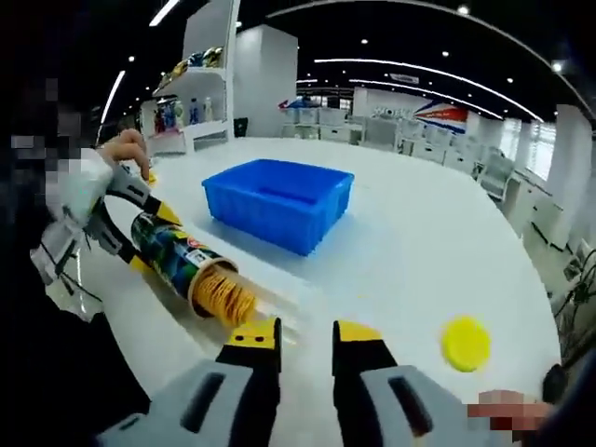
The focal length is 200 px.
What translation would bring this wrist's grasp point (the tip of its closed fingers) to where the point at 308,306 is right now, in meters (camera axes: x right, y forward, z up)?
(-0.010, 0.072, -0.034)

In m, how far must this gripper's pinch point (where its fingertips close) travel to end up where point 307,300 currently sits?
0.086

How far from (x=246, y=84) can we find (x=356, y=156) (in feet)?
8.511

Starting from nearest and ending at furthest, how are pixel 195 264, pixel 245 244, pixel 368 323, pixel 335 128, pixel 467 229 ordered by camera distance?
pixel 195 264 < pixel 368 323 < pixel 245 244 < pixel 467 229 < pixel 335 128

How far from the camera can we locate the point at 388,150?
6.901 ft

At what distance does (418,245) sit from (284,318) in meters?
0.244

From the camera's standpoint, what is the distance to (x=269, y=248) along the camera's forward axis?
0.284 m

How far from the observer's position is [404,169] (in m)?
0.675

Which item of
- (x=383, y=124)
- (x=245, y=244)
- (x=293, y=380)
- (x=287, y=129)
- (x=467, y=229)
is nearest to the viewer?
(x=293, y=380)

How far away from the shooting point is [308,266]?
0.254 m

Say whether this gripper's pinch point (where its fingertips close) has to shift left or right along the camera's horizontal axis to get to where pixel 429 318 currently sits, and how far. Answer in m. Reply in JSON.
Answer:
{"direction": "right", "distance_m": 0.129}

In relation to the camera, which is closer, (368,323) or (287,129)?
(368,323)

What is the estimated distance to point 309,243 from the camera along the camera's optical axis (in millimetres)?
260

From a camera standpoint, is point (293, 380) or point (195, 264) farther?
point (195, 264)

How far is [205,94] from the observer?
1033 mm

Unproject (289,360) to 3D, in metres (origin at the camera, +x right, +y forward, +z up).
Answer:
(-0.017, 0.146, -0.123)

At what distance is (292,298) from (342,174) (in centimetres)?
23.7

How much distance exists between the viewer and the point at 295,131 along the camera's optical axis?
103.80 inches

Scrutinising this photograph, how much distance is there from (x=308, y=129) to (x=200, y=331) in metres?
2.777

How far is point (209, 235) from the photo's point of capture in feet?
1.000

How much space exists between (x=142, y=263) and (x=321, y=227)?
29.5cm

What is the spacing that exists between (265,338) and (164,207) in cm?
23.8

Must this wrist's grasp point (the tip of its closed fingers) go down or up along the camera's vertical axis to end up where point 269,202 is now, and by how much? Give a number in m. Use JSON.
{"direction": "up", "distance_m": 0.083}

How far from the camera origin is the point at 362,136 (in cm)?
217.9

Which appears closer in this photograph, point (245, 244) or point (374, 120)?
point (245, 244)

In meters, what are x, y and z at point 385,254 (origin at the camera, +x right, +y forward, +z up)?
(0.115, 0.275, -0.045)

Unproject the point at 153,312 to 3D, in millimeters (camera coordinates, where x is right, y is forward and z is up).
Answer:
(-187, 165, -107)
